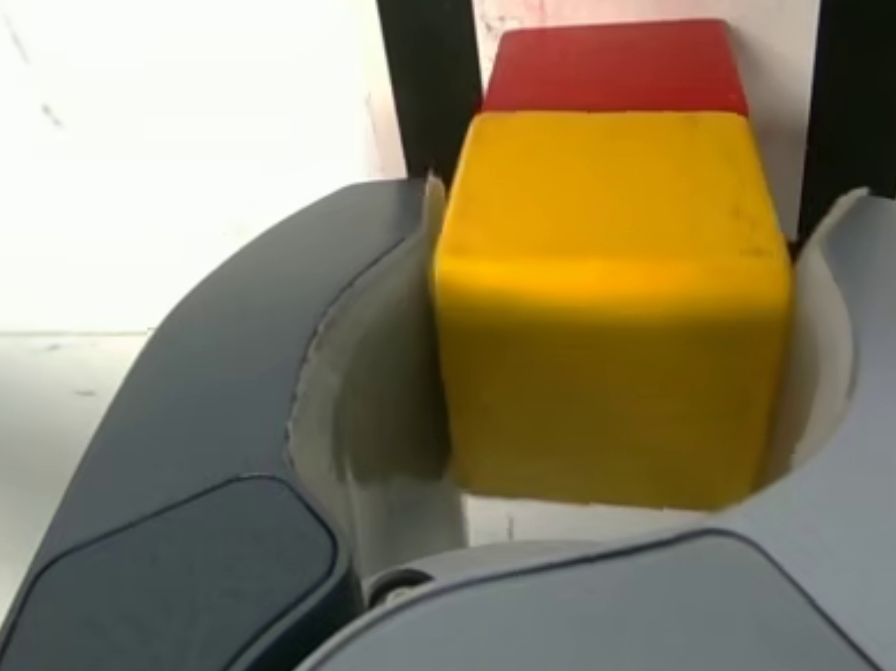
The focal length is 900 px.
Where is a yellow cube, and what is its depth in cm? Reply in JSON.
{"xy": [613, 296], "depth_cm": 9.9}
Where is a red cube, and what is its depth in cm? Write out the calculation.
Pixel: (609, 65)
Opposite edges: (494, 64), (736, 66)
Apparent size = √((736 − 494)² + (66 − 64)²) = 242 px
Actual size ≈ 3.9 cm
Depth = focal length × actual size ÷ apparent size = 900 × 3.9 ÷ 242 = 14.5 cm
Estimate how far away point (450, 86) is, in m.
0.177
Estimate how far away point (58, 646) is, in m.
0.064
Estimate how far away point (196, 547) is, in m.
0.069
